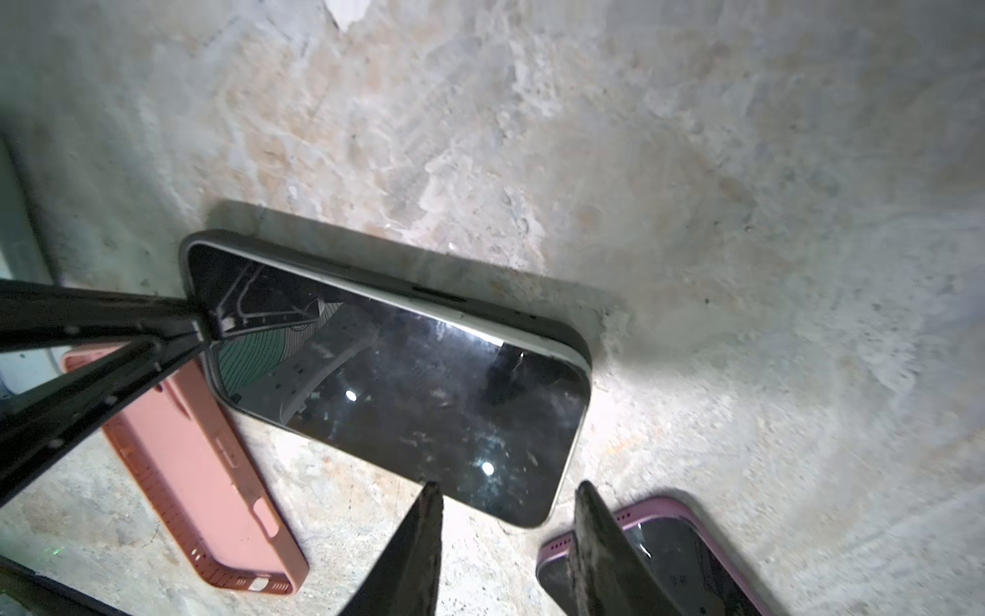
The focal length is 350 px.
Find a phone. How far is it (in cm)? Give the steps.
Position in the image: (439, 383)
Opposite edges: (209, 314), (576, 437)
Size in pixels = √((576 - 209)² + (437 - 314)²) = 387 px
True size ≈ 14.0 cm
Depth = focal length · true size / size in pixels = 350 · 14.0 / 387 = 12.7 cm
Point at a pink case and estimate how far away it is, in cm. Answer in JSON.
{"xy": [172, 437], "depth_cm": 17.7}
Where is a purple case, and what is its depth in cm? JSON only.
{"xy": [654, 507], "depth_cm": 12.7}
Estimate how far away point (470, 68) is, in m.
0.095
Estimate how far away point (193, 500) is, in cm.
19.3
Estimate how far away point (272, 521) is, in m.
0.176
